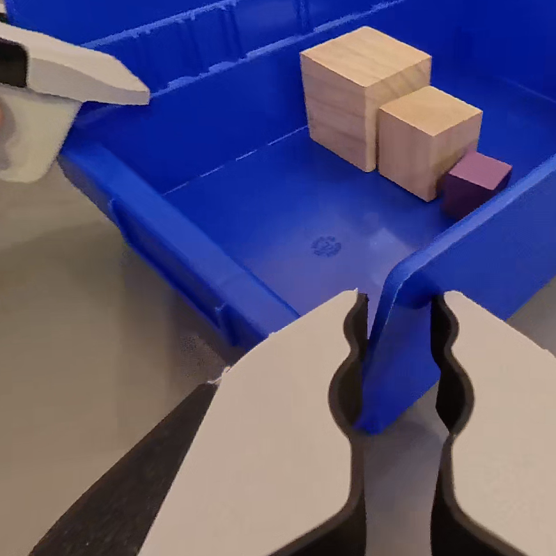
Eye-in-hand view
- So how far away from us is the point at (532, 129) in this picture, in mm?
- 308 millimetres
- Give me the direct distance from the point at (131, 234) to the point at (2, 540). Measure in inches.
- 4.7 inches
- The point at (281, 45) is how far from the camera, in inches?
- 12.0 inches
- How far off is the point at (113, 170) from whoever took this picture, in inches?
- 9.1 inches
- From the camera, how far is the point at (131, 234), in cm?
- 23.3 centimetres
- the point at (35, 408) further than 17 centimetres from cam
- Yes
